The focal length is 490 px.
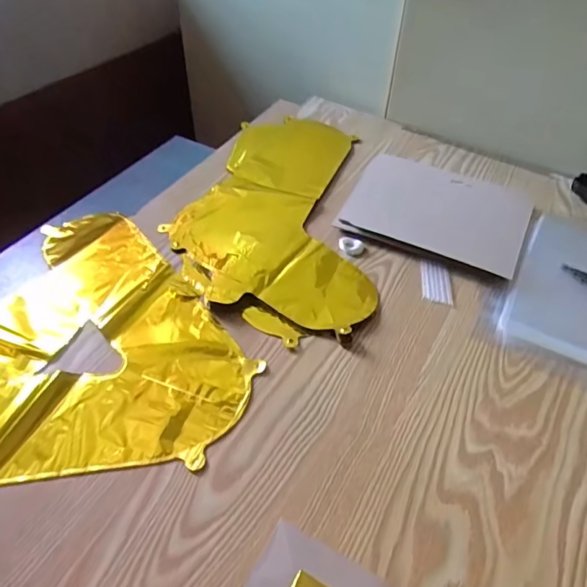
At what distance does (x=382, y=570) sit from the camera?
360mm

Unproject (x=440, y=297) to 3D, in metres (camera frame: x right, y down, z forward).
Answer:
(0.166, 0.004, 0.554)

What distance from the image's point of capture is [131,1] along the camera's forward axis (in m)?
1.28

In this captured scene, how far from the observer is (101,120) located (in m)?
1.08

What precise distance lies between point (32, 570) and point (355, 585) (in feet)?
0.76

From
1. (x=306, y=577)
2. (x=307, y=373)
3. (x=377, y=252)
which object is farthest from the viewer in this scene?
(x=377, y=252)

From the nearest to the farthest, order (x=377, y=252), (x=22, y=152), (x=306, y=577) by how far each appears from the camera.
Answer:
1. (x=306, y=577)
2. (x=377, y=252)
3. (x=22, y=152)

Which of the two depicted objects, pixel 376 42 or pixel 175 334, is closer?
pixel 175 334

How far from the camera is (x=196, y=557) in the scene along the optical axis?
0.36m

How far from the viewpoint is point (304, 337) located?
1.670 ft

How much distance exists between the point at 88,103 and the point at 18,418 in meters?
0.82

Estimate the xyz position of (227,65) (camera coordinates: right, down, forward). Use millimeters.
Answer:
(-147, -506, 1098)

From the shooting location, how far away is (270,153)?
742 millimetres

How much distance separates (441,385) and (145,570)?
0.30 m

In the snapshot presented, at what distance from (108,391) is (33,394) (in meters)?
0.06

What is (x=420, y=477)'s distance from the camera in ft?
1.35

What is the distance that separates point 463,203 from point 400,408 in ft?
1.14

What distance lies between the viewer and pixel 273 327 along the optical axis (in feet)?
1.69

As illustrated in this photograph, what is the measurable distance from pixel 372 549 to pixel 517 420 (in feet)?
0.60

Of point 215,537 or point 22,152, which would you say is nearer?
point 215,537

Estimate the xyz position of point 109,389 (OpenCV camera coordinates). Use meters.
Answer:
(-0.170, 0.089, 0.458)

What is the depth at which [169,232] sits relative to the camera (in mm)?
621
